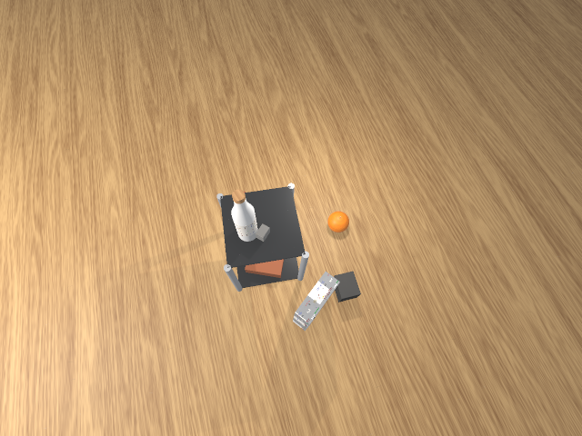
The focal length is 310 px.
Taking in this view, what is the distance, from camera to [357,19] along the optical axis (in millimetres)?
1807

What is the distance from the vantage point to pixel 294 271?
46.21 inches

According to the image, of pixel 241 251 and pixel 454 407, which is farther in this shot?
pixel 454 407

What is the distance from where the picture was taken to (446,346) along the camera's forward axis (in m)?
1.086

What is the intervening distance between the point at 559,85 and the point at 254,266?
182.7 cm

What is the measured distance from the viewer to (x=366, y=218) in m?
1.282

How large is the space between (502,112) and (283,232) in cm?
134.7

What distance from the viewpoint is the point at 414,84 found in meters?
1.603

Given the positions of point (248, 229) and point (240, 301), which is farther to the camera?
point (240, 301)

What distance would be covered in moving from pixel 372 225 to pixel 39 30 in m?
2.033

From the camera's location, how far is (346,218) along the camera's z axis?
1.202m

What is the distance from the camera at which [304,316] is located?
0.904 metres

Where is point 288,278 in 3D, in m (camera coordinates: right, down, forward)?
(-0.008, 0.224, 1.162)

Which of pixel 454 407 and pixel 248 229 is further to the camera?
pixel 454 407

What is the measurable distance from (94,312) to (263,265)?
61.3 cm

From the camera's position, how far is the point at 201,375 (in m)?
1.028

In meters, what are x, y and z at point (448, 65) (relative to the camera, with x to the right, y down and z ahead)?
(0.841, -0.811, 1.668)
